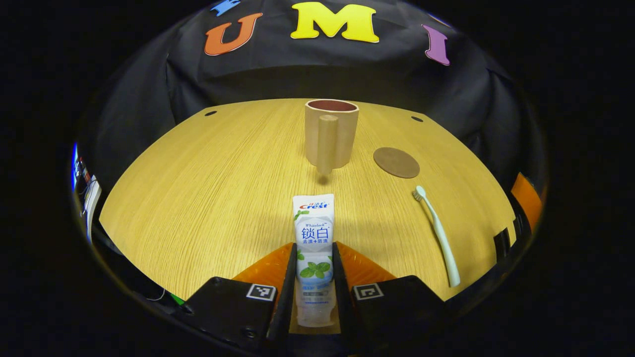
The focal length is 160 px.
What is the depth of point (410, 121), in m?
0.44
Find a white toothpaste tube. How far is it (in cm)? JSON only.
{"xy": [314, 207], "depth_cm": 13.2}
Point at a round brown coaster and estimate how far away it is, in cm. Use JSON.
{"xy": [393, 160], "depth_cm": 26.2}
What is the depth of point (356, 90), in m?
0.51
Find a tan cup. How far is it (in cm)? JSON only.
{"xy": [334, 118], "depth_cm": 16.5}
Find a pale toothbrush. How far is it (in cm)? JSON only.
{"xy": [419, 192], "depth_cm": 19.5}
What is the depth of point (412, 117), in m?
0.48
